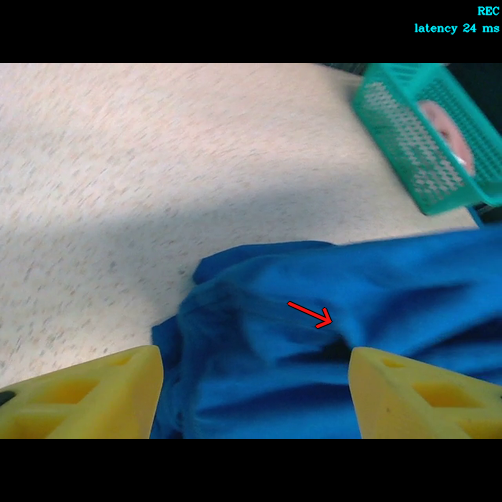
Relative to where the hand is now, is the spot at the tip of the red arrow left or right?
right
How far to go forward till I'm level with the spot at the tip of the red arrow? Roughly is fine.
4 cm
